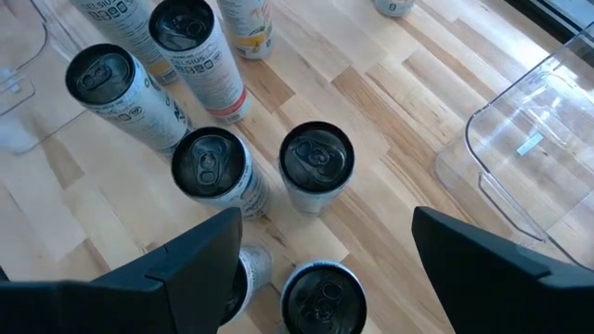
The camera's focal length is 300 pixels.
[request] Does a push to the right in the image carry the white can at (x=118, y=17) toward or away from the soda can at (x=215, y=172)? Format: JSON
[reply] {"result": "toward"}
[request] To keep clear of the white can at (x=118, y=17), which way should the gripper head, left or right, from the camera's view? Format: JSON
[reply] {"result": "right"}
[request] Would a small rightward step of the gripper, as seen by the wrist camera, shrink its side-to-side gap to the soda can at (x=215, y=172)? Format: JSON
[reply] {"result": "no"}
